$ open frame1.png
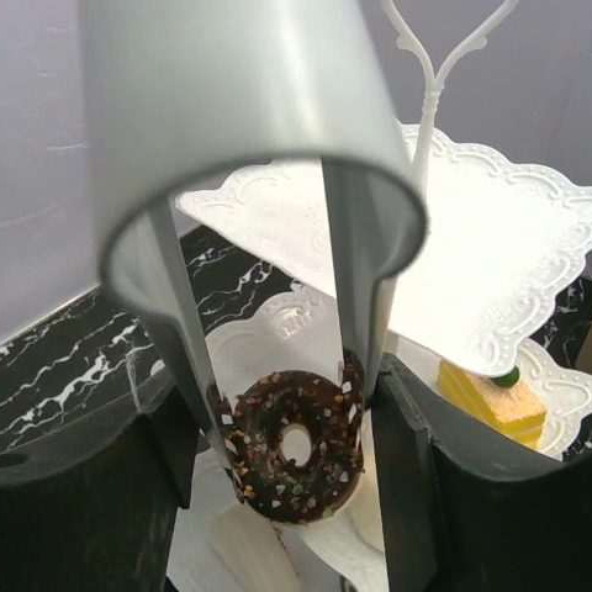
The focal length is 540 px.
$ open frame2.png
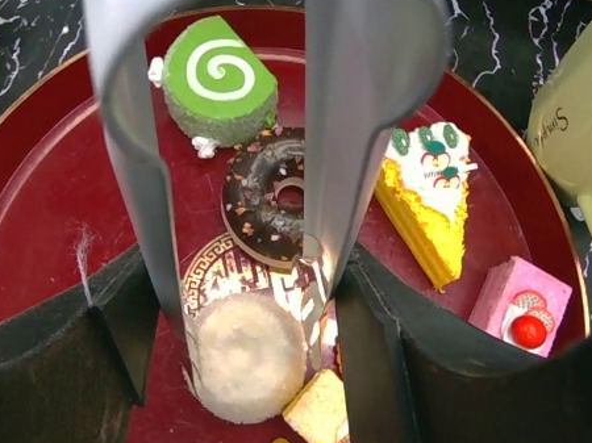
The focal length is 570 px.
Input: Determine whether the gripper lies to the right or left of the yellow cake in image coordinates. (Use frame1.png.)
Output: left
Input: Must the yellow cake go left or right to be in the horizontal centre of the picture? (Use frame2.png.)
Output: left
